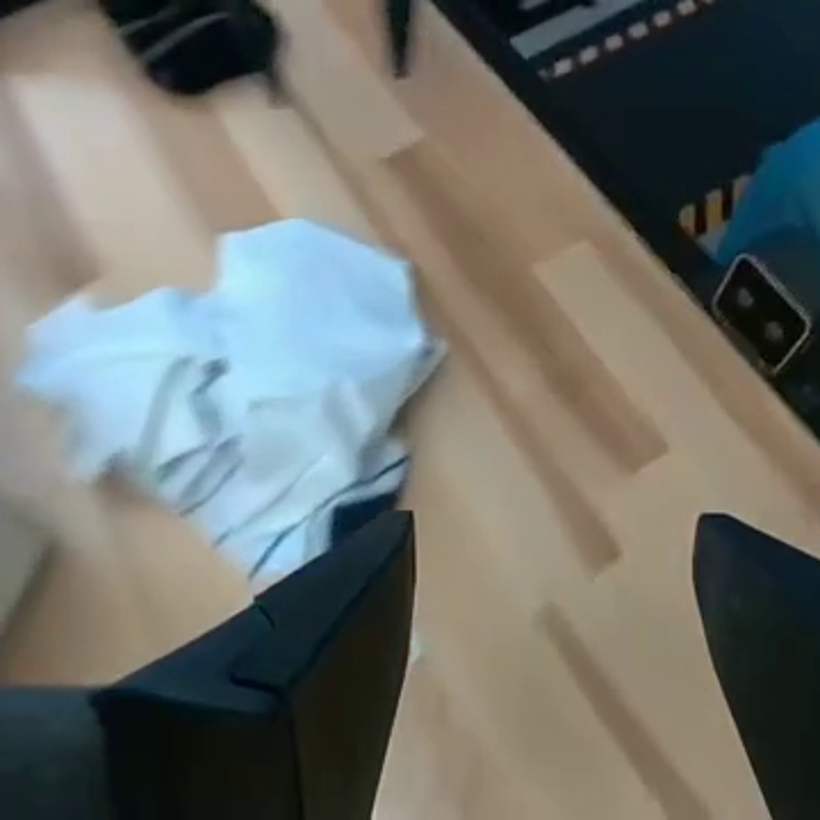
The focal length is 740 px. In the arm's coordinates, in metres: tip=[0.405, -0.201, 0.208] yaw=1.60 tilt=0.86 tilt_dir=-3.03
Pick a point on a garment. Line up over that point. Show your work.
Garment: at (249, 399)
Going straight down, the gripper lands at: (571, 716)
Error right in the image ≈ -0.120 m
Error up in the image ≈ 0.110 m
Image right, in the arm's axes = (cos(yaw), sin(yaw)) = (cos(1.60), sin(1.60)) = (-0.029, 1.000)
Image up, in the arm's axes = (-sin(yaw), cos(yaw)) = (-1.000, -0.029)
Move = error right × image right + error up × image up = -0.120 × (-0.029, 1.000) + 0.110 × (-1.000, -0.029) = (-0.107, -0.123) m
Goal = tip + move = (0.405, -0.201) + (-0.107, -0.123) = (0.298, -0.324) m
Length of the move = √((-0.107)² + (-0.123)²) = 0.163 m
Already lined up (within 0.02 m)? 0.163 ≥ 0.02, so no
